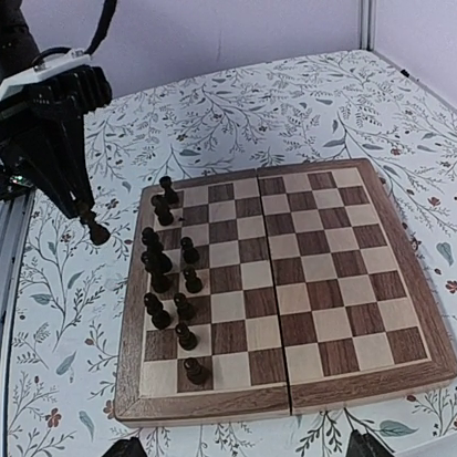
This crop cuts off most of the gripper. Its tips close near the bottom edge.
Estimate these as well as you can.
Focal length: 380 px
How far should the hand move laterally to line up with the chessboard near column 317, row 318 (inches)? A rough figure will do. Just about 3 inches to the right.
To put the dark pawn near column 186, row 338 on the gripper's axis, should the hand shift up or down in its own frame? Move down.
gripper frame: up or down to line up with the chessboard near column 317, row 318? Shift down.
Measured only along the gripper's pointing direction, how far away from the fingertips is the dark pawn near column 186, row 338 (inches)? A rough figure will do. 7 inches in the pointing direction.
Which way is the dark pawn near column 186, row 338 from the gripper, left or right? Hmm, left.
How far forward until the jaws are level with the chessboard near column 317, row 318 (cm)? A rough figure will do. Approx. 20 centimetres.
